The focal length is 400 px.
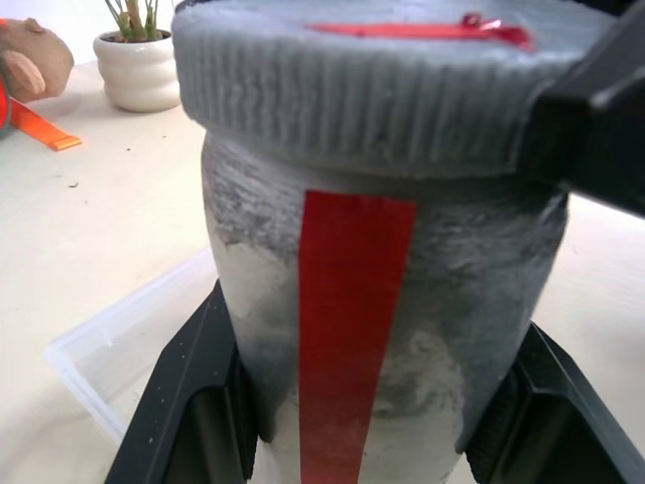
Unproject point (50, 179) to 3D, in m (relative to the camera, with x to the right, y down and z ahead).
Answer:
(-0.221, -0.052, 0.320)

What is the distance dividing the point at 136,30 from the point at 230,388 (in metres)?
0.502

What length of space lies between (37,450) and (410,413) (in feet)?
0.527

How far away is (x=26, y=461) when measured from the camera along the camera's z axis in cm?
14.6

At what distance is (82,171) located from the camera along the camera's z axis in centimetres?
33.1

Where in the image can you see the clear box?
(121, 323)

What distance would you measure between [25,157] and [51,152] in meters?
0.021

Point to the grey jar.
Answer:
(382, 334)

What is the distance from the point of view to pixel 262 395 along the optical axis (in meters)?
0.064

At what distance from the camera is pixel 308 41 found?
42mm

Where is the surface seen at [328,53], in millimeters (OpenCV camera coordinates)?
(1, -20, 42)

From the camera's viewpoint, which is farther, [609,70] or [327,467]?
[327,467]

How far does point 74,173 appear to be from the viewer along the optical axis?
32.9cm

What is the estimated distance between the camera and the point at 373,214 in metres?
0.049

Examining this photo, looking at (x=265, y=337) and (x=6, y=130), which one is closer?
(x=265, y=337)

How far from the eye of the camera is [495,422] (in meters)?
0.063

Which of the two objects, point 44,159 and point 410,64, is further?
point 44,159

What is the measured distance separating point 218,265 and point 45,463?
147mm

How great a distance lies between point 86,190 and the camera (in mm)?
309
